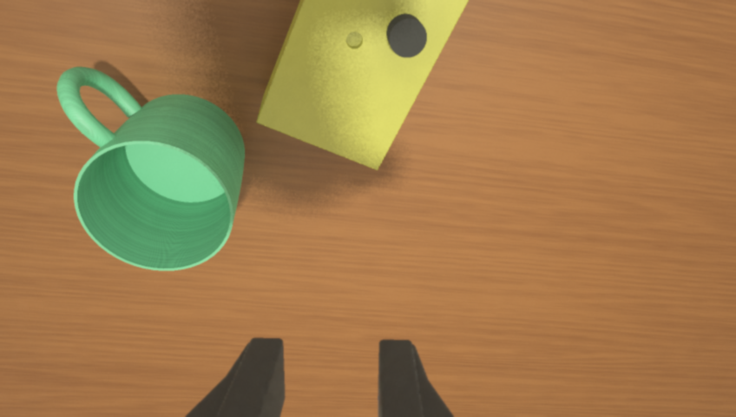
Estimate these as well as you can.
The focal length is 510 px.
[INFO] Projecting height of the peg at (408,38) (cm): 1.3
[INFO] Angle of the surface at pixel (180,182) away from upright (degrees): 90
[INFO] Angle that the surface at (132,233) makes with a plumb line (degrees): 1
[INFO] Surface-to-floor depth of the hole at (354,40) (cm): 0.6
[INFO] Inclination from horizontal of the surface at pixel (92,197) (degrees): 89
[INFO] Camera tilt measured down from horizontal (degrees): 58
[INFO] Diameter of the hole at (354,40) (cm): 0.9
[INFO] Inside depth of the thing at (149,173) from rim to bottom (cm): 6.9
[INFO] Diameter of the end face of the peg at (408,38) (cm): 1.9
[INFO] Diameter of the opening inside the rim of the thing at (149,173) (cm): 7.7
